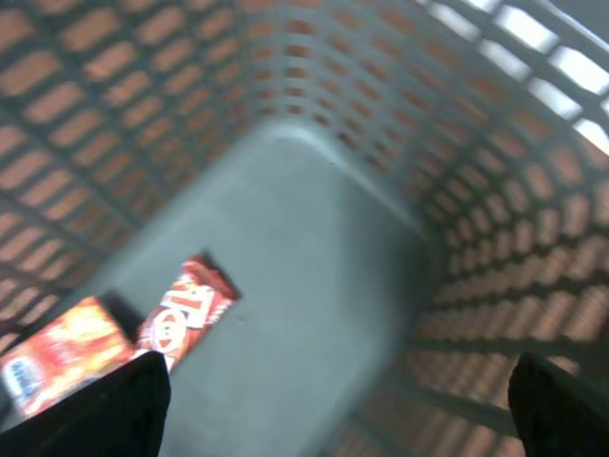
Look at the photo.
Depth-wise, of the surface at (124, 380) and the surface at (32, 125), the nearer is the surface at (124, 380).
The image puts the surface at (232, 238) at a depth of 33.7 centimeters.
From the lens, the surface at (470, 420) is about 17.8 centimeters away.
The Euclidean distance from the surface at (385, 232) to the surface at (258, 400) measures 16.8 centimeters.
